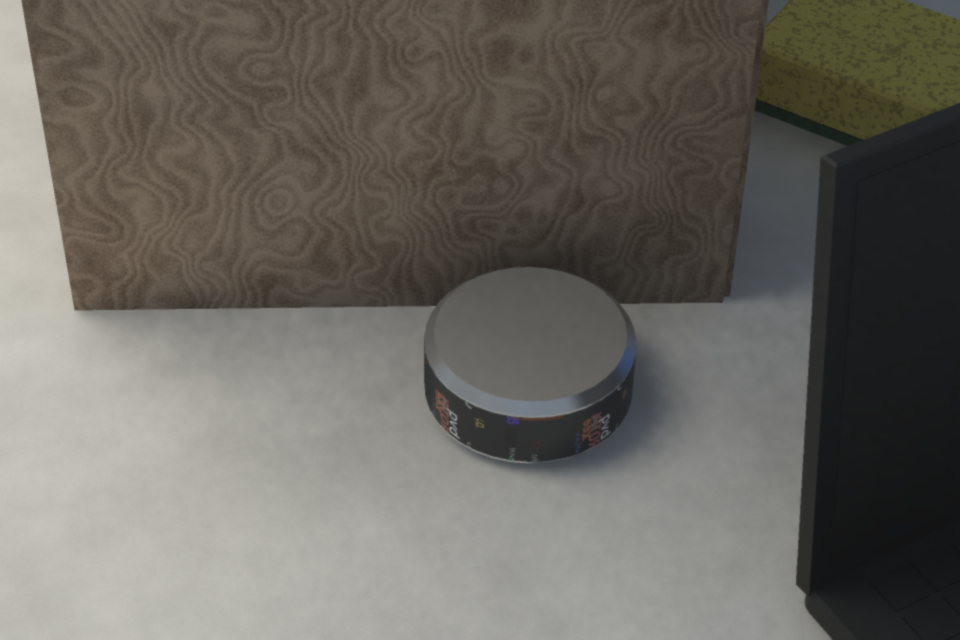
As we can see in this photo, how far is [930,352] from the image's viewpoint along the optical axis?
2.350 feet

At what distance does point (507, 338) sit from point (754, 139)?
8.32 inches

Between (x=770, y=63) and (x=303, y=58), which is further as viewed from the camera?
(x=770, y=63)

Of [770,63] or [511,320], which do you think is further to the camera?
[770,63]

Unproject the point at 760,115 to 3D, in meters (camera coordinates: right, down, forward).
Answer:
(0.134, -0.097, 0.979)

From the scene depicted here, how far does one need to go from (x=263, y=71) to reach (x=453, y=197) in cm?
9.8

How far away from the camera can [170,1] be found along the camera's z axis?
0.769m

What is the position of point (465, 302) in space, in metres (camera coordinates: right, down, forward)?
(-0.006, -0.007, 0.832)

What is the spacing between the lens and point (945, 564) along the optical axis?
0.764 metres

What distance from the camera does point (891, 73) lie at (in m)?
0.942

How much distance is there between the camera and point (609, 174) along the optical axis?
2.733 feet

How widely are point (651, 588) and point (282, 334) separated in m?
0.200

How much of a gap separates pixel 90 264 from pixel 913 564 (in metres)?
0.356

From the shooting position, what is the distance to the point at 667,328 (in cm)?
87.3

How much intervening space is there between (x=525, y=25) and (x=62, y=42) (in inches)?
6.92

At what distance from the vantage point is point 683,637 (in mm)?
754

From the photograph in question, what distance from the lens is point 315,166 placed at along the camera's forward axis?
0.826 meters

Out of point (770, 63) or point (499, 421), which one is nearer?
point (499, 421)

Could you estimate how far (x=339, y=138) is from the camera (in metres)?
0.816

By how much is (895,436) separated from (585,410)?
0.126 meters

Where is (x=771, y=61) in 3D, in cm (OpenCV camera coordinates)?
(13.6, -12.0, 95.7)
